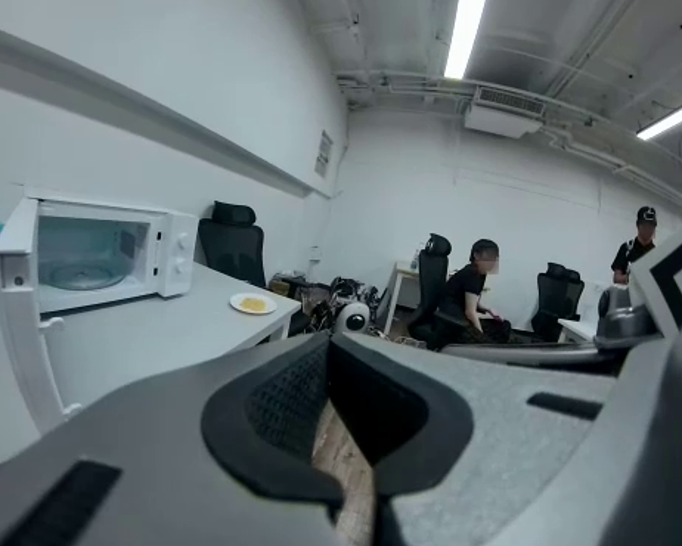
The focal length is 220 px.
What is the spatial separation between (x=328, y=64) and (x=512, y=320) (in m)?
4.332

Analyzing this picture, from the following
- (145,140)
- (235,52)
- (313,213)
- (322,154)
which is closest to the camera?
(145,140)

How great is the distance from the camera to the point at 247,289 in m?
0.828

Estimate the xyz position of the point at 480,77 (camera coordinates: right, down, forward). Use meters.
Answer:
(1.899, -2.430, 1.940)

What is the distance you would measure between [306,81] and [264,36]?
2.425ft

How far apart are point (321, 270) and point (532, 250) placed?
3214 mm

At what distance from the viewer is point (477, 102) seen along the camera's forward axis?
77.01 inches

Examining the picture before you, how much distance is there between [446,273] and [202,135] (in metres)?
2.156

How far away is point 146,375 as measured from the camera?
0.303 metres

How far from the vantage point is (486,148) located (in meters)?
2.648

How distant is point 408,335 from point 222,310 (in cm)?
224.0

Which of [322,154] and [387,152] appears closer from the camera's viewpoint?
[322,154]

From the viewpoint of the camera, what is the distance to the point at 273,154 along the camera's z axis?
1622 mm

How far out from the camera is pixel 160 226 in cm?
48.5

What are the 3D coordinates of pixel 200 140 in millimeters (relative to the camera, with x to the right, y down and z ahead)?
(-888, -794, 1075)

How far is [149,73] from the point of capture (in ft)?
1.713

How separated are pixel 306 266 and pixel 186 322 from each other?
8.868ft

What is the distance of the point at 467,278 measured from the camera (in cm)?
160.9

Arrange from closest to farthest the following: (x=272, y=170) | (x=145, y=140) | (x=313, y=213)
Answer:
(x=145, y=140) → (x=272, y=170) → (x=313, y=213)

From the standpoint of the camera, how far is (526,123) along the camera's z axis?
194.6 cm

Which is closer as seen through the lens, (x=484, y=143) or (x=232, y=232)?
(x=232, y=232)

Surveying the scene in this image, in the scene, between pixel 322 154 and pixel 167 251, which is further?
pixel 322 154

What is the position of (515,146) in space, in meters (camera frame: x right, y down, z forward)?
(2.699, -1.762, 2.534)
